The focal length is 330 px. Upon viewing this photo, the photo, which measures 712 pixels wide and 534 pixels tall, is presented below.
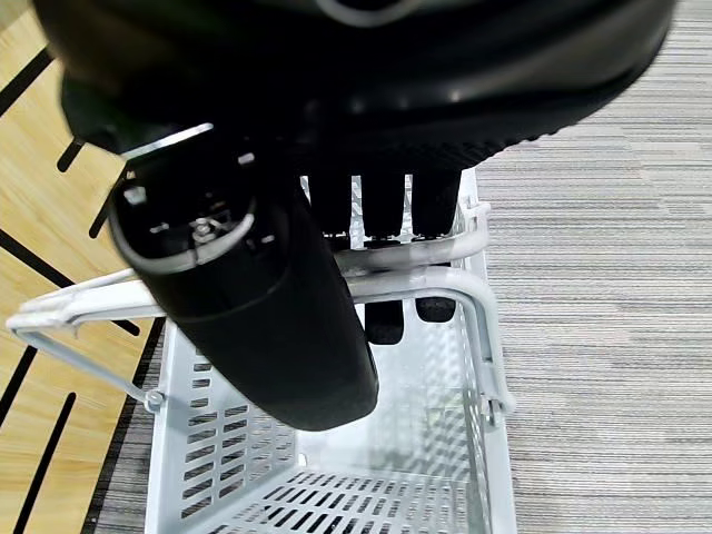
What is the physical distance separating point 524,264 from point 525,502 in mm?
448

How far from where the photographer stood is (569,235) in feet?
2.504

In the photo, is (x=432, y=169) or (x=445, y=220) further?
(x=445, y=220)

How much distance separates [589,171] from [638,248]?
24.9 cm

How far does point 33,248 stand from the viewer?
405mm

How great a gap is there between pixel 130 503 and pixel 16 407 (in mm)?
290

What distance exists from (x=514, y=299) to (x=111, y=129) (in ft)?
2.431

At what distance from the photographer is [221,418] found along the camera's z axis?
0.964ft

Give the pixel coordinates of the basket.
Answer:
(224, 446)

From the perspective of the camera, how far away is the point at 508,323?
667 mm

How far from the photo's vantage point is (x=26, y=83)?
1.295 feet

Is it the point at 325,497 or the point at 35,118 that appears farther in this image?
the point at 35,118

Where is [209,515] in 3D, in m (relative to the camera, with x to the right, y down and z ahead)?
(-0.116, 0.189, 0.267)

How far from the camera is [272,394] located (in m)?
0.076

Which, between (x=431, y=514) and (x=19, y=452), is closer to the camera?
(x=431, y=514)

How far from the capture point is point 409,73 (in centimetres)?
4.6

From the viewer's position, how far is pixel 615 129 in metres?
0.934

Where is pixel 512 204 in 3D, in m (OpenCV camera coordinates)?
(0.388, -0.183, 0.831)
